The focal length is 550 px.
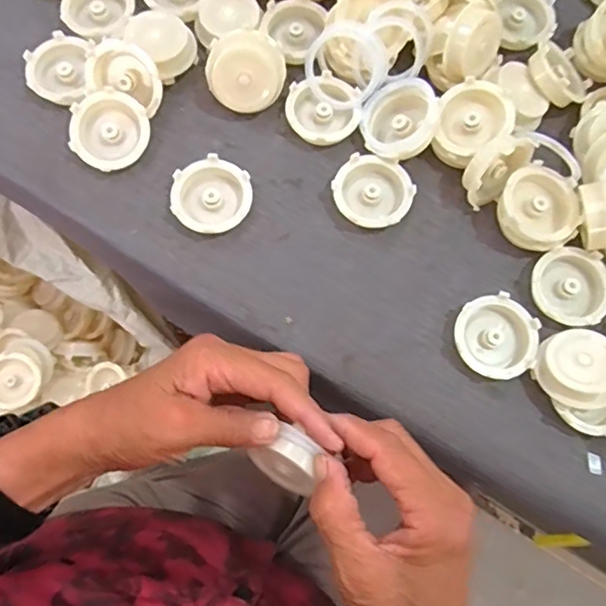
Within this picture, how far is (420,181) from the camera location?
0.432m

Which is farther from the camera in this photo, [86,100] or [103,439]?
[86,100]

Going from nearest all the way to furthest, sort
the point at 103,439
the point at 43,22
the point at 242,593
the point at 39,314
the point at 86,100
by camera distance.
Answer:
the point at 103,439 → the point at 242,593 → the point at 86,100 → the point at 43,22 → the point at 39,314

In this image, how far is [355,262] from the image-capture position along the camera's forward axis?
411 mm

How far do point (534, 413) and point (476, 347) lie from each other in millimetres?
60

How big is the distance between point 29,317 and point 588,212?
59.4 centimetres

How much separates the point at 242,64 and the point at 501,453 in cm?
33.3

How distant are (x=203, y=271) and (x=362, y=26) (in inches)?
8.66

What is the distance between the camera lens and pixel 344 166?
0.419 metres

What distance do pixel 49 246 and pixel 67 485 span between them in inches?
13.32

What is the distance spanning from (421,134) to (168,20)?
21.9 centimetres

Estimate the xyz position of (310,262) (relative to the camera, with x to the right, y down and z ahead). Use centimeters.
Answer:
(0.6, -3.0, 41.2)

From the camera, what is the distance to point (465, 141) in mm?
429

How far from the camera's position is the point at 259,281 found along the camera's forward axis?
40.7cm

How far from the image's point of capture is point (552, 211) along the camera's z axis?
41.0 cm

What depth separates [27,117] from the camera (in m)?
0.439

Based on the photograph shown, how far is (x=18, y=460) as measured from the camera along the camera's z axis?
301 mm

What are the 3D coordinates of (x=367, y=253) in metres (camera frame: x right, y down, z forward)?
(0.048, -0.037, 0.414)

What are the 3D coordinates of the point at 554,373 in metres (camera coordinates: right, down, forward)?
(0.172, 0.049, 0.380)

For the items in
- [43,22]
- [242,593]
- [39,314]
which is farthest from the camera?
[39,314]

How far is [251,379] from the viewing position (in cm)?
29.6

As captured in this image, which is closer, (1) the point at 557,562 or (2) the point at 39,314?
(2) the point at 39,314

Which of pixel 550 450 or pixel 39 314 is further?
pixel 39 314
